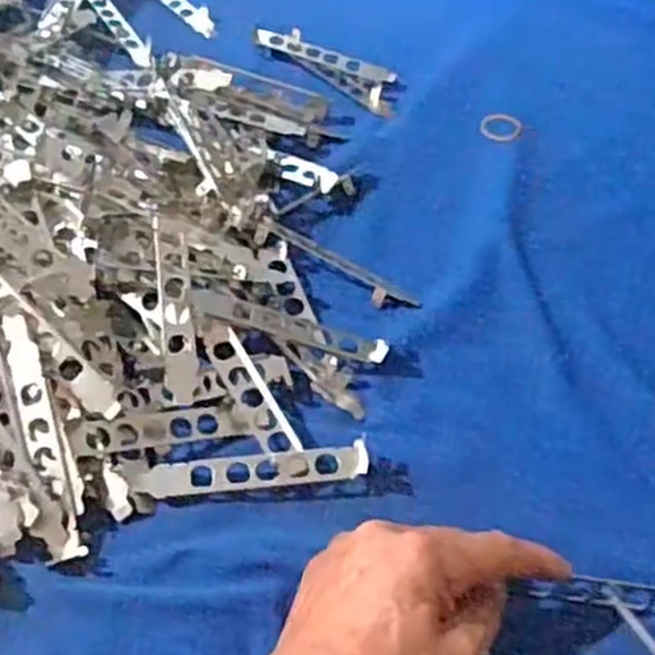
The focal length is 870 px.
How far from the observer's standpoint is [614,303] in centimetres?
57.7

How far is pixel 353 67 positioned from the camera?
0.706 m

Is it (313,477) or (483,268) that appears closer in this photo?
(313,477)

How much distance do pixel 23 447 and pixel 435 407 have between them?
23.5 cm

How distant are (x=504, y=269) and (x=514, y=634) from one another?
247 millimetres

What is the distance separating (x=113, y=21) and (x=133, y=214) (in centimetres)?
26.4

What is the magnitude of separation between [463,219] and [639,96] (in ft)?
0.715

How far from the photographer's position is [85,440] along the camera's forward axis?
44.9 cm

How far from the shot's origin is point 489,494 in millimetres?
484

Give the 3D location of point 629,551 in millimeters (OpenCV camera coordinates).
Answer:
(156, 117, 465)

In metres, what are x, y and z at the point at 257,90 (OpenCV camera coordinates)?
(-0.055, -0.184, 0.672)

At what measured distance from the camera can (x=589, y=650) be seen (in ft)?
1.391

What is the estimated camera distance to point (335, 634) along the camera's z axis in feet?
1.180

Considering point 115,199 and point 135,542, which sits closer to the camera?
point 135,542

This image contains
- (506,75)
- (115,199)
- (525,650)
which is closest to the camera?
(525,650)

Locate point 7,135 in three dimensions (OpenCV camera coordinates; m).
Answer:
(-0.214, -0.128, 0.567)

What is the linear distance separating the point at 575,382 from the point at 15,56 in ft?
1.508

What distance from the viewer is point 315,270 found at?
1.852ft

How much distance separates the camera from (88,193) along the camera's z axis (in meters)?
0.525

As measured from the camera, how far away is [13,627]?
1.325 feet

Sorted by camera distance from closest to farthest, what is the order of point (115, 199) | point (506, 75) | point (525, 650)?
1. point (525, 650)
2. point (115, 199)
3. point (506, 75)

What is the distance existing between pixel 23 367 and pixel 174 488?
0.340ft
